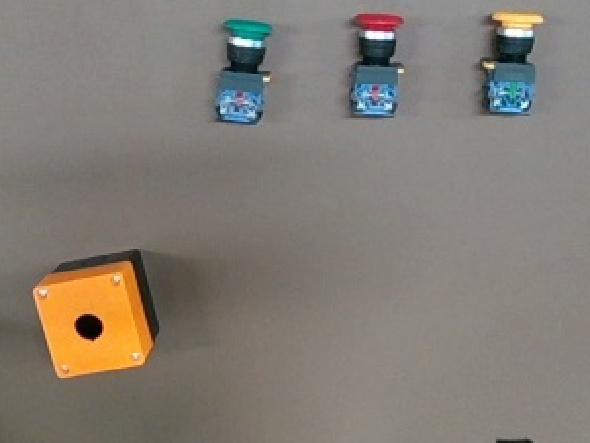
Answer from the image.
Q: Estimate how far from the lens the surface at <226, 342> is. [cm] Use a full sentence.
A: The distance between the lens and the surface at <226, 342> is 67.0cm.
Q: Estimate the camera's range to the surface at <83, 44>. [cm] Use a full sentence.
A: The depth of the surface at <83, 44> is 60.3cm.
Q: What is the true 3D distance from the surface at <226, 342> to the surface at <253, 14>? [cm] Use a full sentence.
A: The straight-line distance between the surface at <226, 342> and the surface at <253, 14> is 28.0cm.
